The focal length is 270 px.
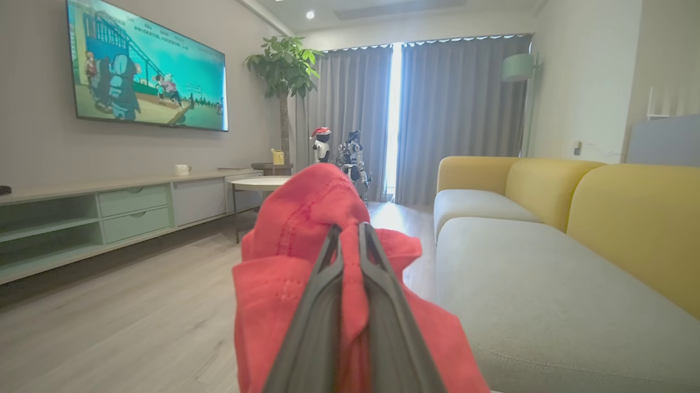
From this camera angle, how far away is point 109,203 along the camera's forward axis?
1431 mm

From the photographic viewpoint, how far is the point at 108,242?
142.7cm

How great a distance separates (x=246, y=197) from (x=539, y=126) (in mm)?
2904

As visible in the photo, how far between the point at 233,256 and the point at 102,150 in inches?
41.93

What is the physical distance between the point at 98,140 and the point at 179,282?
1076 millimetres

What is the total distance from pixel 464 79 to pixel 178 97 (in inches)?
120.04

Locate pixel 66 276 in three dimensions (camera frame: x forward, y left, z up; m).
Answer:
(1.396, 1.582, -0.446)

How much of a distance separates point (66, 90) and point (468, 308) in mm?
2242

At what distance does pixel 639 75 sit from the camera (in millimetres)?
1320

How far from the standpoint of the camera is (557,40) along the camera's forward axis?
2.33 metres

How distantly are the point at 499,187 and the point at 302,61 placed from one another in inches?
98.70

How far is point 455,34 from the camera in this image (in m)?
3.23

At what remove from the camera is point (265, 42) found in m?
3.14

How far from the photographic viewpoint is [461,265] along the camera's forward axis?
855 millimetres

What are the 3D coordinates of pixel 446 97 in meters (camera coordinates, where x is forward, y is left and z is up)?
(3.374, -1.201, 1.239)

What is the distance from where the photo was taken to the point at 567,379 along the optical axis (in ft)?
1.42

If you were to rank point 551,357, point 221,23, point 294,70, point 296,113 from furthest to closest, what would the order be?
point 296,113 → point 294,70 → point 221,23 → point 551,357

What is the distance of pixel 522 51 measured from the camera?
308.0 centimetres

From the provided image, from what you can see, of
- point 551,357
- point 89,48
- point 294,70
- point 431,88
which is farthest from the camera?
point 431,88

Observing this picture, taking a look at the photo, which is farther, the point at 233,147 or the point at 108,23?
the point at 233,147

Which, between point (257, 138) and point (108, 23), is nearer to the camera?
point (108, 23)

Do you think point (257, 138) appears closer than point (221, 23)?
No

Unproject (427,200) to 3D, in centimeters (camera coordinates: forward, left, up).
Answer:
(359.2, -103.5, -5.7)
